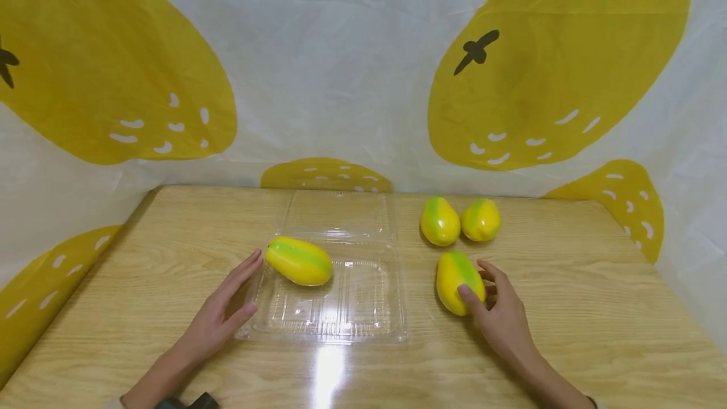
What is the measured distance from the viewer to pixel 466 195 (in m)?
0.599

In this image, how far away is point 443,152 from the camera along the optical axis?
474 millimetres

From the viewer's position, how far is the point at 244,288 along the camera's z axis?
14.70 inches

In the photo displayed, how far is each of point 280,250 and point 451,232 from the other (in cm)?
29.1

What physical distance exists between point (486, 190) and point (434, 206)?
156 mm

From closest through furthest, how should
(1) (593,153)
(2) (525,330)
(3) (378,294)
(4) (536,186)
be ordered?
(2) (525,330), (3) (378,294), (1) (593,153), (4) (536,186)

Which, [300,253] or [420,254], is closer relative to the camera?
[300,253]

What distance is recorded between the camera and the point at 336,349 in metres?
0.380

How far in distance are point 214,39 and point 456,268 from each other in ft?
1.578

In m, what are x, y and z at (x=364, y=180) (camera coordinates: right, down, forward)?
(0.014, -0.055, 0.566)

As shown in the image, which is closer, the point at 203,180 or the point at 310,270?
the point at 310,270

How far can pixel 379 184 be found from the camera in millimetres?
590

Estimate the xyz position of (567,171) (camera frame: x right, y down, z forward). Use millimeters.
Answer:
(409, -70, 517)

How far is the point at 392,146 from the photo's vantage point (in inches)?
18.40

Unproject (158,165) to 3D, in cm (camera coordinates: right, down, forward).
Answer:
(-39.0, -8.4, 52.2)

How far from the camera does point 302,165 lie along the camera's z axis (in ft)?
1.767

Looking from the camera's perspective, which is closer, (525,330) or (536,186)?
(525,330)

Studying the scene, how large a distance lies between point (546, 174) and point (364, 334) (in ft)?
1.564

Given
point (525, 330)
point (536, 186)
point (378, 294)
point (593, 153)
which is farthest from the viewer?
point (536, 186)

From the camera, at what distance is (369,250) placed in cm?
48.3

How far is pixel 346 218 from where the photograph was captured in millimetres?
538

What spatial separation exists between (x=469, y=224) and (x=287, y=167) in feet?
1.233

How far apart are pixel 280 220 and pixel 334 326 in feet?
0.793
